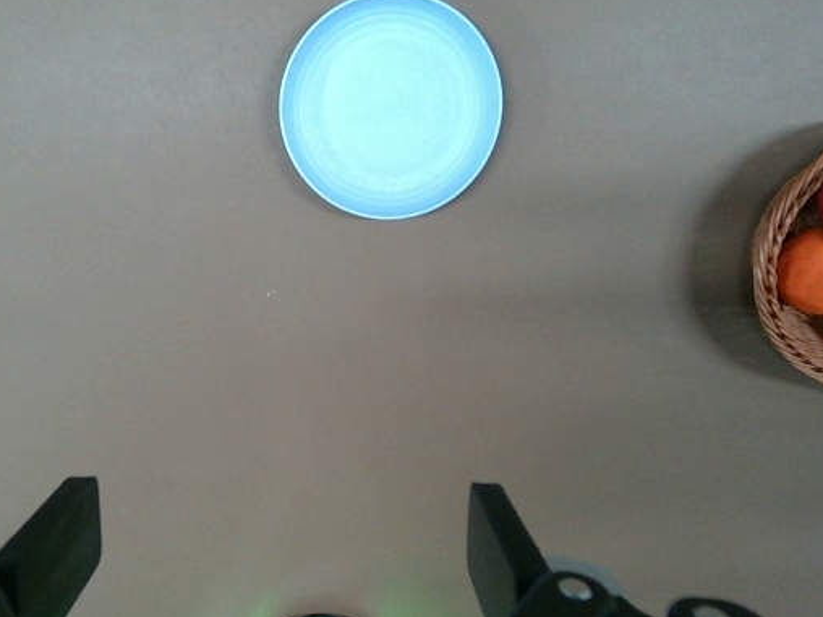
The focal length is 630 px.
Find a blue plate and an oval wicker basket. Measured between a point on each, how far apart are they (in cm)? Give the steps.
Blue plate: at (392, 88), depth ~ 57.5 cm
Oval wicker basket: at (799, 336), depth ~ 56.4 cm
Offset across the image ~ 43.2 cm
Depth offset = 57.5 - 56.4 = 1.1 cm
Straight-line distance = sqrt(offset across the image**2 + depth offset**2) = sqrt(43.2**2 + 1.1**2) = 43.2 cm
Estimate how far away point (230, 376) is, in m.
0.660
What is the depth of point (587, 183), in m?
0.590
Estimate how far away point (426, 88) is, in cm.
57.2
